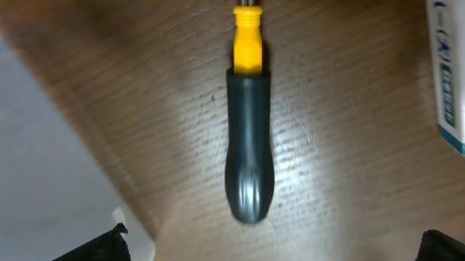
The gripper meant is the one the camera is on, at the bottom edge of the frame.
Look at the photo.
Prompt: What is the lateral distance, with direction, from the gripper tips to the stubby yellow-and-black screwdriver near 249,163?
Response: 0.4 inches to the left or so.

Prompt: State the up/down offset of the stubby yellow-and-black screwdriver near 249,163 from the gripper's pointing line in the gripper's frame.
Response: Roughly 0.3 inches up.

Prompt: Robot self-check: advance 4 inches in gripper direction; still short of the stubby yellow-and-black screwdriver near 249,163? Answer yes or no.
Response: No.

